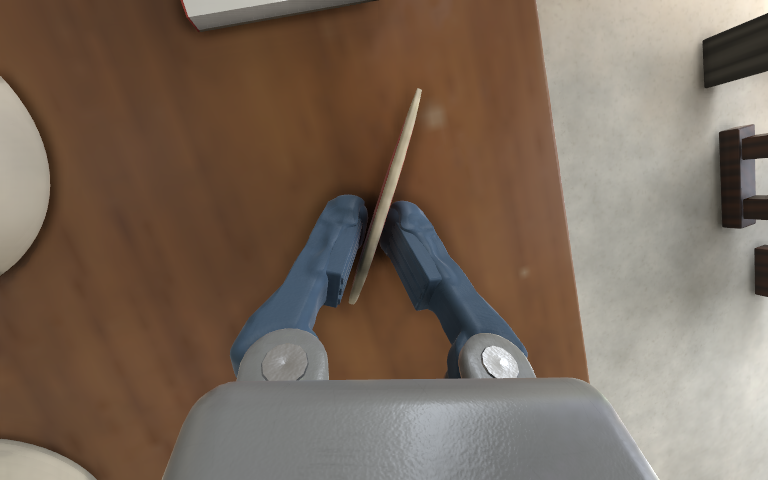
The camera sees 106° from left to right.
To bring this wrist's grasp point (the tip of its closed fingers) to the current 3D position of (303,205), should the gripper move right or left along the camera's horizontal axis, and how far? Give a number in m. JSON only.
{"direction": "left", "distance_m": 0.029}

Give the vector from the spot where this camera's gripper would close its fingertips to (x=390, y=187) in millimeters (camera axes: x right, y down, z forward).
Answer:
(7, -10, -21)

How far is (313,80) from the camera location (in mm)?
115

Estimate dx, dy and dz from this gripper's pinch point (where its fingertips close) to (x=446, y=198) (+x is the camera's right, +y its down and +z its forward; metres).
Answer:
(0.033, -0.010, 0.010)

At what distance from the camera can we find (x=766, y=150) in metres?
1.035

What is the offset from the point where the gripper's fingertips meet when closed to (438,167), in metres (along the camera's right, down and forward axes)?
(0.029, -0.024, 0.007)

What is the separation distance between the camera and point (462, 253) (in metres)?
0.138

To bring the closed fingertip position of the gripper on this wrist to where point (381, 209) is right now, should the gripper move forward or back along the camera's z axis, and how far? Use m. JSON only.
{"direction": "back", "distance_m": 0.021}

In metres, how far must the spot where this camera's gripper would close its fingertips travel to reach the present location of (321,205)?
0.022

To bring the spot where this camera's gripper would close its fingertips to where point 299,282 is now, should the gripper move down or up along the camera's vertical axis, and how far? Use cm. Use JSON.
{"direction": "down", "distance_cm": 2.0}

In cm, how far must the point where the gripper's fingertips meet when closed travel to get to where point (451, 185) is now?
4.0

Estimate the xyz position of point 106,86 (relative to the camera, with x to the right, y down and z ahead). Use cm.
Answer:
(-9.8, -5.4, 10.3)

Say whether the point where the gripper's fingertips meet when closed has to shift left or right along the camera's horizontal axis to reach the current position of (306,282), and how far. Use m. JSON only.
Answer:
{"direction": "left", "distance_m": 0.017}

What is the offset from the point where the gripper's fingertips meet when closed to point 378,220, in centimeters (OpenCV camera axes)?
(0.3, 0.2, -2.1)

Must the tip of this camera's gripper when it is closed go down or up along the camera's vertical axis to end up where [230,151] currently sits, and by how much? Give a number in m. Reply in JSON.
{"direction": "up", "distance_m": 0.026}

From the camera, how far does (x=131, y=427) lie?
4.78 inches

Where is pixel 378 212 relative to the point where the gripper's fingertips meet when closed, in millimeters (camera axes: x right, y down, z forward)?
(3, -1, -21)

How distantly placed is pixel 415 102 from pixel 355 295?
7.4 cm
